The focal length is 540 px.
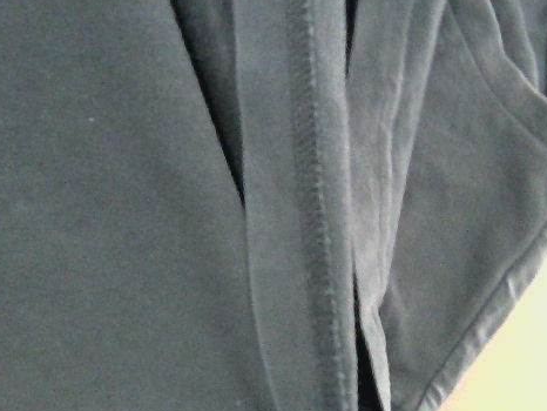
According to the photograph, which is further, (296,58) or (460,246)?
(460,246)

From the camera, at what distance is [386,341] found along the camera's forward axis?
0.713 ft

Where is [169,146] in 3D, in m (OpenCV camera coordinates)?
(-0.031, -0.018, 0.165)

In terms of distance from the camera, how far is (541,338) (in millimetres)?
232

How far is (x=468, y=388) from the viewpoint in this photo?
0.221 meters

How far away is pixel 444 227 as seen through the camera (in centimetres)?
22.5

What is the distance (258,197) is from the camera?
148 mm

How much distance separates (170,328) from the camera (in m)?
0.161

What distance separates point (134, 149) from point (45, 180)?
2.9 centimetres

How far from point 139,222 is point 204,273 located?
0.085 ft

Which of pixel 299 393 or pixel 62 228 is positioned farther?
pixel 62 228

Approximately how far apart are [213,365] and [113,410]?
3.2 centimetres

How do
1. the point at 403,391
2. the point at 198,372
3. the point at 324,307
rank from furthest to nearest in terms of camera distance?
the point at 403,391, the point at 198,372, the point at 324,307

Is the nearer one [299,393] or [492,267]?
[299,393]

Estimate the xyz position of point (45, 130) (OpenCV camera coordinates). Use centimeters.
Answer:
(-7.0, -2.3, 17.0)

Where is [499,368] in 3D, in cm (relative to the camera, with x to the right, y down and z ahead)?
(9.6, 6.9, 22.6)

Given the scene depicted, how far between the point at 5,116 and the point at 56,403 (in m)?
0.088

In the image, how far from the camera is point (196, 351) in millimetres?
158

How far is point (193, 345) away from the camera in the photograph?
159 mm

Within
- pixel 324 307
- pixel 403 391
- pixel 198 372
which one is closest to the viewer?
pixel 324 307

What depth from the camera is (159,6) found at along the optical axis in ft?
0.552

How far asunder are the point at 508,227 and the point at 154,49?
0.517 feet

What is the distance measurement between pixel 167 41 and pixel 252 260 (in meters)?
0.072
